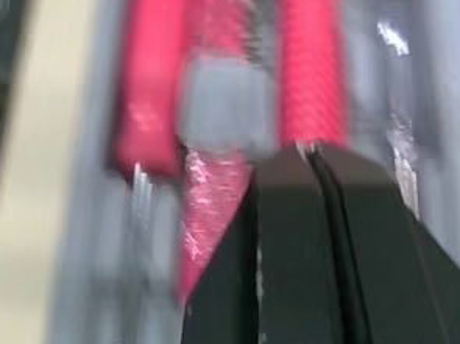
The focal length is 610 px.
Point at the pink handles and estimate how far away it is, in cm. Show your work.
Position in the image: (309, 70)
Edge pixels: (280, 40), (341, 38)
Size in the image = sqrt((341 - 280)^2 + (40 - 38)^2) = 61 px
Physical size ≈ 2.2 cm
Distance from the camera = focal length * physical size / size in the image = 610 * 2.2 / 61 = 22.0 cm
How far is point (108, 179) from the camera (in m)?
0.197
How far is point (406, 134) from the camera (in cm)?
20.2
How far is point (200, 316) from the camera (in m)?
0.062
